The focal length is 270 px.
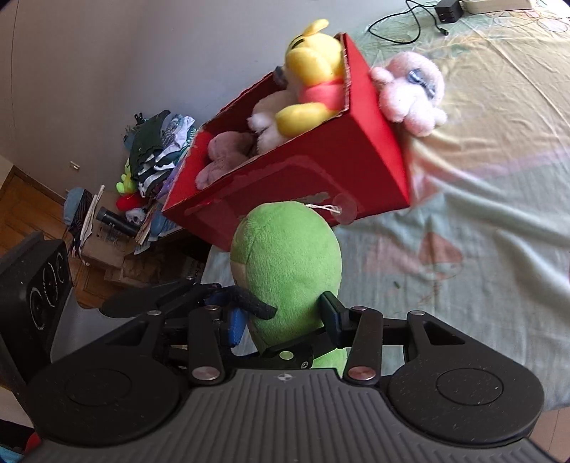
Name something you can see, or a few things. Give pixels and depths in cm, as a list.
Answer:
- blue bow [415, 76]: 24.2 cm
- pale green sheet [481, 185]: 20.3 cm
- green plush [286, 274]: 13.6 cm
- red box [320, 167]: 22.3 cm

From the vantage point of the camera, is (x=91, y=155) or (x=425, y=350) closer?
(x=425, y=350)

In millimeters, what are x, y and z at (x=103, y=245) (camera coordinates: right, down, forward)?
(-898, 66, 1080)

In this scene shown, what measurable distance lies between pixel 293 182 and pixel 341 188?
4.6cm

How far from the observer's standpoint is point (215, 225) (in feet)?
1.13

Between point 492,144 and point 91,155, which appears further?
point 91,155

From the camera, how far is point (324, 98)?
20.4cm

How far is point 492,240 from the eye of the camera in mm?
178

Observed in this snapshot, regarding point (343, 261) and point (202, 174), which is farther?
point (202, 174)

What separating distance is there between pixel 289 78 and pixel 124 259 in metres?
1.21

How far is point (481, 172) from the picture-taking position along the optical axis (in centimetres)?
20.7

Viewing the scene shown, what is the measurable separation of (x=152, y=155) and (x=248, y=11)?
1.761 feet

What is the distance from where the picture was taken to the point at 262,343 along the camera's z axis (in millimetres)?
133

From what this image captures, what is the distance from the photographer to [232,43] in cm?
64.4

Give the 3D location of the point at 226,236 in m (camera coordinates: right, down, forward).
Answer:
(-0.086, 0.006, 0.374)

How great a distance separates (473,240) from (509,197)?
0.186 ft

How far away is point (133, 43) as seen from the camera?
62.3cm

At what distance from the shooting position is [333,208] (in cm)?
26.9
